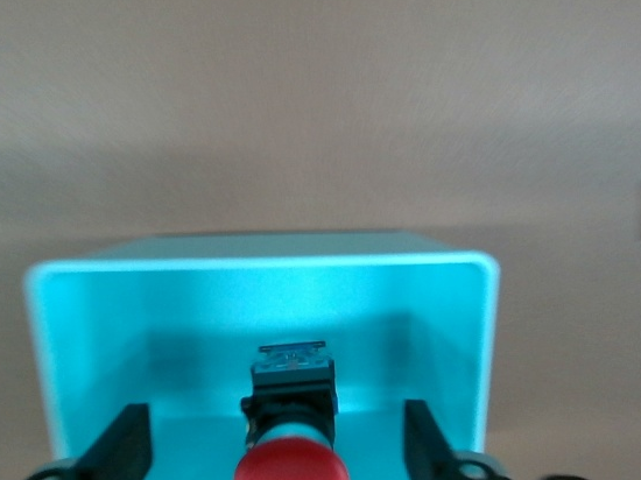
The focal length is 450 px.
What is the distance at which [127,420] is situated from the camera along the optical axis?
135 mm

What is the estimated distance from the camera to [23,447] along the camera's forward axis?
223mm

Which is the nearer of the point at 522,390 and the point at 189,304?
the point at 189,304

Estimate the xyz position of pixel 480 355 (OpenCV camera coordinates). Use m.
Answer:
(0.052, 0.038, 0.148)

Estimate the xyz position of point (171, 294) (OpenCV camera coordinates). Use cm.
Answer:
(-7.0, 2.6, 21.1)

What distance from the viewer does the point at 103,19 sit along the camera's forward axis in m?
0.184

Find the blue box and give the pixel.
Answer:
(270, 274)

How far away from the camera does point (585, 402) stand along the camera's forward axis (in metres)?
0.238

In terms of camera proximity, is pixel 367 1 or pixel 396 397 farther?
pixel 396 397

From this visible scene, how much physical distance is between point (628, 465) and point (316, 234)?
8.46 inches

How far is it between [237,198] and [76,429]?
110mm

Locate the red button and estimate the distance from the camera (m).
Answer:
(291,478), 0.142 m

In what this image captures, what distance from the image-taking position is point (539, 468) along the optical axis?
245 mm

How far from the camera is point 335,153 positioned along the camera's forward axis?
0.202m

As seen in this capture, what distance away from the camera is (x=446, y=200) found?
210mm

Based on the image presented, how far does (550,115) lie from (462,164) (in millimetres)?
45

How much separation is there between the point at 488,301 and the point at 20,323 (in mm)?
207

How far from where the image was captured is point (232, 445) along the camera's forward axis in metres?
0.209

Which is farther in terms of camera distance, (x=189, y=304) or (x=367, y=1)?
(x=189, y=304)
